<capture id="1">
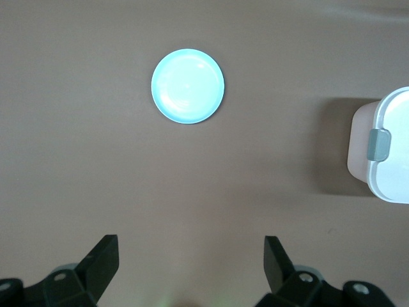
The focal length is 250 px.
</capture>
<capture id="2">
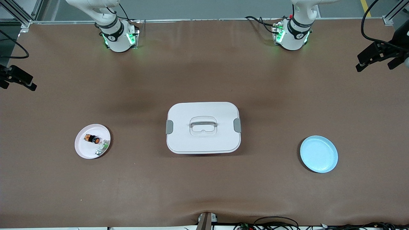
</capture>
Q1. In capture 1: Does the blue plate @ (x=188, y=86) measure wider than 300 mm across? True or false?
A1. false

